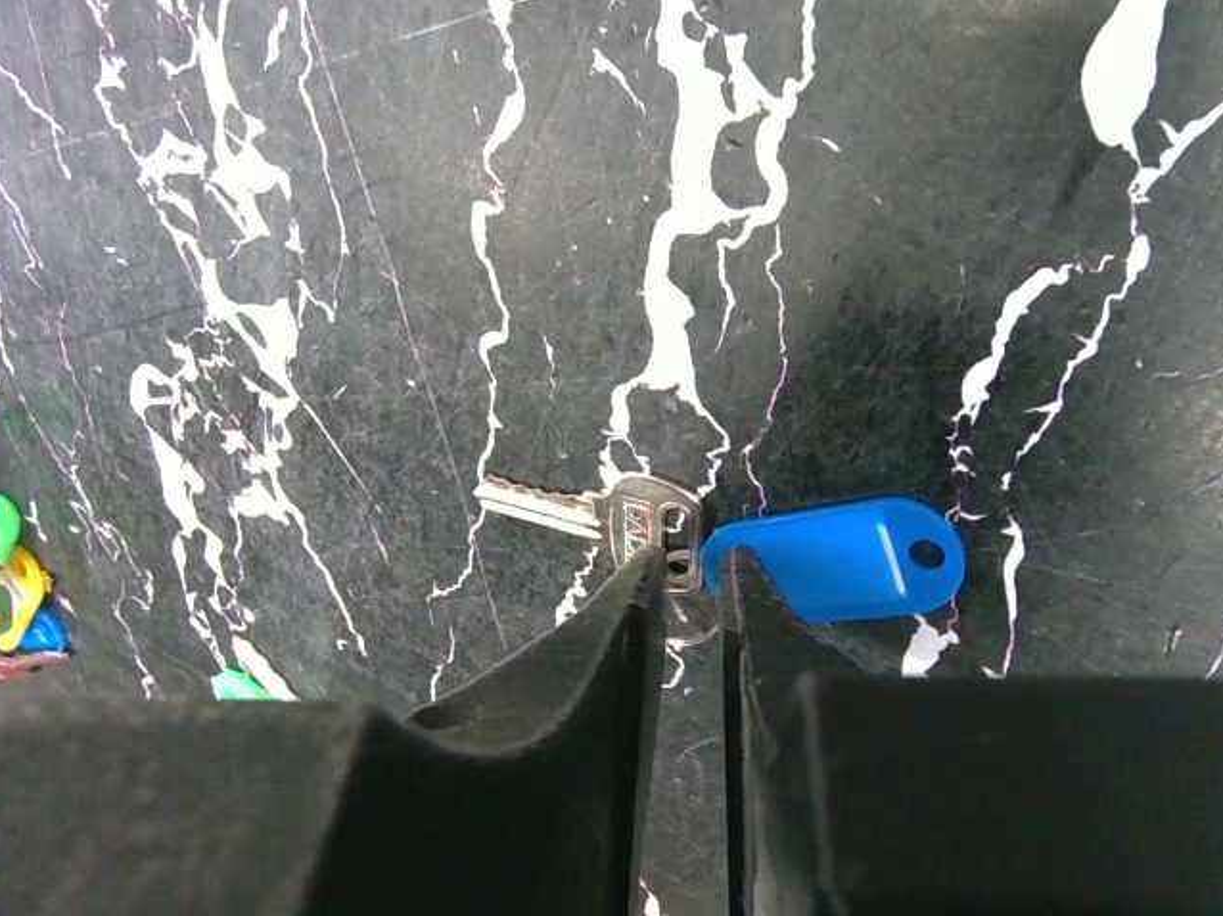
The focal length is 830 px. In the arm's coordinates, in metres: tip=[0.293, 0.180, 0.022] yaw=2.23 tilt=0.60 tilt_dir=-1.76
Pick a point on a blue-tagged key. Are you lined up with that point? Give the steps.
Blue-tagged key: pixel (863, 560)
Where the gripper would land if lowered vertically: (706, 543)
Error right in the image: about 0.032 m
Error up in the image: about 0.007 m (as if seen from straight overhead; perspective puts the point's pixel below the landing spot)
Image right, in the arm's axes = (cos(yaw), sin(yaw)) = (cos(2.23), sin(2.23)) = (-0.612, 0.790)
Image up, in the arm's axes = (-sin(yaw), cos(yaw)) = (-0.790, -0.612)
Move = error right * image right + error up * image up = 0.032 * (-0.612, 0.790) + 0.007 * (-0.790, -0.612) = (-0.025, 0.021) m
New position = tip + move = (0.293, 0.180) + (-0.025, 0.021) = (0.268, 0.201) m
Length of the move = sqrt((-0.025)^2 + 0.021^2) = 0.033 m
Lined up (within 0.02 m)? 0.033 >= 0.02, so no
